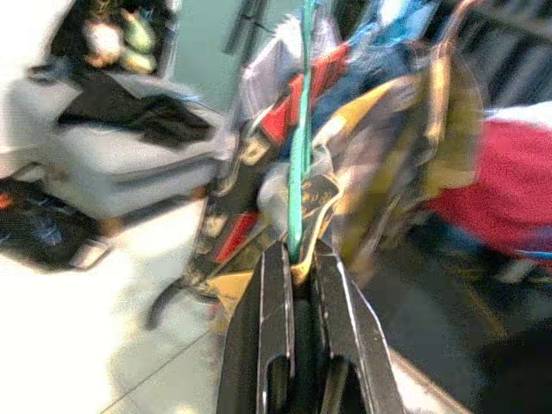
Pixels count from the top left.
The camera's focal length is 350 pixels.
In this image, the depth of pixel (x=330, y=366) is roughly 0.07 meters.
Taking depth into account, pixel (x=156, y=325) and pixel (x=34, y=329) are 0.29 meters apart.
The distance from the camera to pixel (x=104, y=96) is 0.95 meters.
